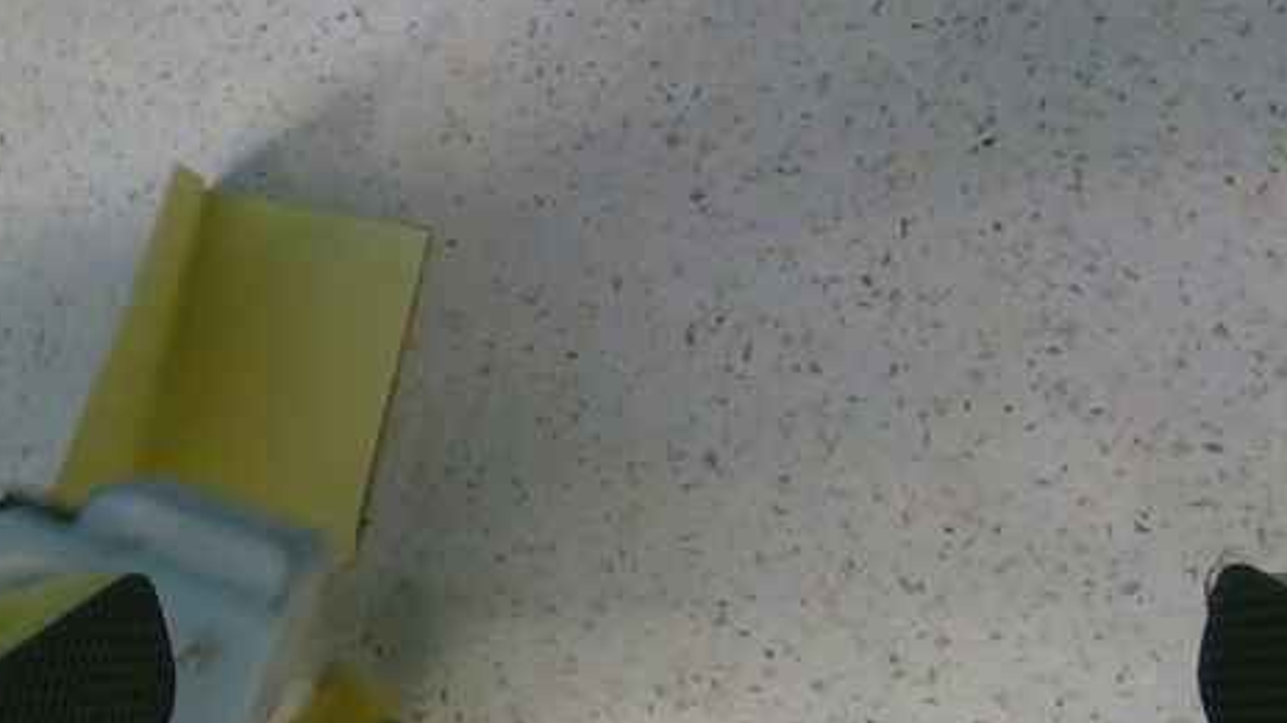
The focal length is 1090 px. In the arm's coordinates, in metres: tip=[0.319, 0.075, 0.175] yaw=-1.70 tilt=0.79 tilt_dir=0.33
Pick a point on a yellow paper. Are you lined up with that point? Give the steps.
Yellow paper: at (243, 385)
Spot straight below the gripper: (990, 537)
Offset right in the image: about -0.223 m
Offset up in the image: about 0.043 m
Image right, in the arm's axes = (cos(yaw), sin(yaw)) = (cos(-1.70), sin(-1.70)) = (-0.129, -0.992)
Image up, in the arm's axes = (-sin(yaw), cos(yaw)) = (0.992, -0.129)
Move = offset right * image right + offset up * image up = -0.223 * (-0.129, -0.992) + 0.043 * (0.992, -0.129) = (0.071, 0.216) m
Target = tip + move = (0.319, 0.075) + (0.071, 0.216) = (0.390, 0.291) m
Length of the move = sqrt(0.071^2 + 0.216^2) = 0.227 m
Lined up (within 0.02 m)? 0.227 >= 0.02, so no
